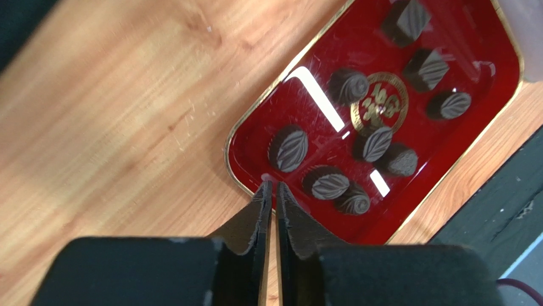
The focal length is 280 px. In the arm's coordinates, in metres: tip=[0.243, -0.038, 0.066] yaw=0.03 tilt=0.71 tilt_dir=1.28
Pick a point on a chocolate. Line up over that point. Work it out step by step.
Chocolate: pixel (291, 148)
Going straight down, the gripper lands at: (253, 165)
Error right in the image ≈ 0.026 m
Error up in the image ≈ 0.014 m
Image right, in the arm's axes = (cos(yaw), sin(yaw)) = (cos(0.03), sin(0.03)) = (1.000, 0.030)
Image up, in the arm's axes = (-sin(yaw), cos(yaw)) = (-0.030, 1.000)
Move = error right × image right + error up × image up = 0.026 × (1.000, 0.030) + 0.014 × (-0.030, 1.000) = (0.026, 0.015) m
New position = tip + move = (0.243, -0.038) + (0.026, 0.015) = (0.269, -0.023) m
Distance to move = √(0.026² + 0.015²) = 0.030 m
Lined up to begin with (within 0.02 m)? 0.030 ≥ 0.02, so no
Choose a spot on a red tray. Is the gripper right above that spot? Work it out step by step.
Red tray: pixel (475, 45)
Going straight down, the gripper lands at: (253, 165)
Error right in the image ≈ 0.198 m
Error up in the image ≈ 0.096 m
Image right, in the arm's axes = (cos(yaw), sin(yaw)) = (cos(0.03), sin(0.03)) = (1.000, 0.030)
Image up, in the arm's axes = (-sin(yaw), cos(yaw)) = (-0.030, 1.000)
Move = error right × image right + error up × image up = 0.198 × (1.000, 0.030) + 0.096 × (-0.030, 1.000) = (0.195, 0.102) m
New position = tip + move = (0.243, -0.038) + (0.195, 0.102) = (0.438, 0.064) m
Distance to move = √(0.195² + 0.102²) = 0.220 m
Lined up (within 0.02 m)? 0.220 ≥ 0.02, so no
